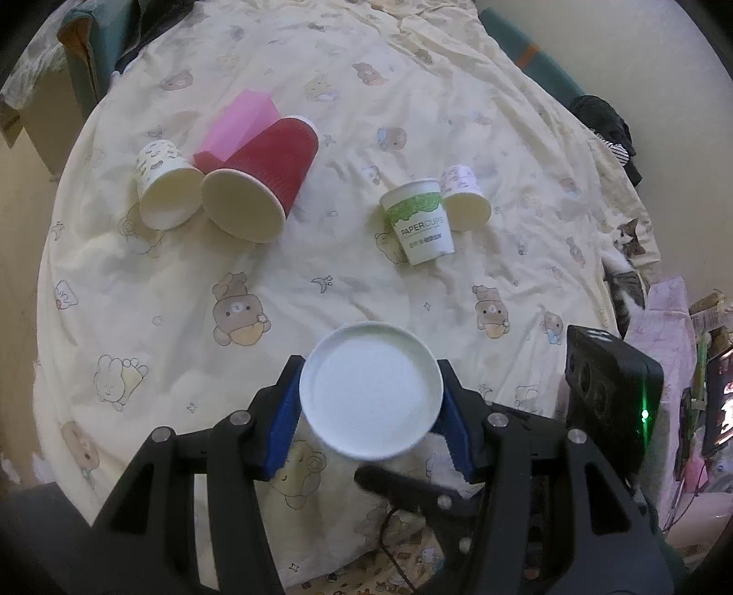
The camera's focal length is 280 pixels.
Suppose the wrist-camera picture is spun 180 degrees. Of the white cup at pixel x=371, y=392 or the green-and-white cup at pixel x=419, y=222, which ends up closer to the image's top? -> the white cup
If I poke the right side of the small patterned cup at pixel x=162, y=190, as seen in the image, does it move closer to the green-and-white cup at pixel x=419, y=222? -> no
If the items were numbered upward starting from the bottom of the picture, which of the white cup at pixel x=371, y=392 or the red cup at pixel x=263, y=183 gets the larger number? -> the red cup
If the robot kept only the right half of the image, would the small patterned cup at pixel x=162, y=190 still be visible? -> no
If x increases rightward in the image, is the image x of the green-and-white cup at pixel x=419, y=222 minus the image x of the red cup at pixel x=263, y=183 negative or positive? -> positive
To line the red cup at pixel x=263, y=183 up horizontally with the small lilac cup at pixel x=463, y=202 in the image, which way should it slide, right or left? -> right
